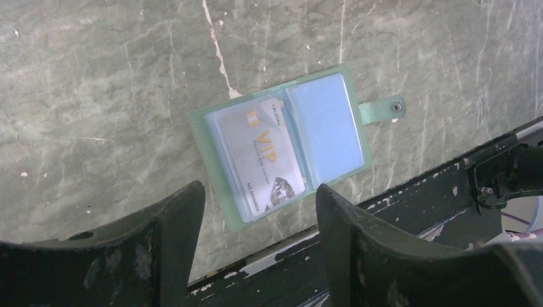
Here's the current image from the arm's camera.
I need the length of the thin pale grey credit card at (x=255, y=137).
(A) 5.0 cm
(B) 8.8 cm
B
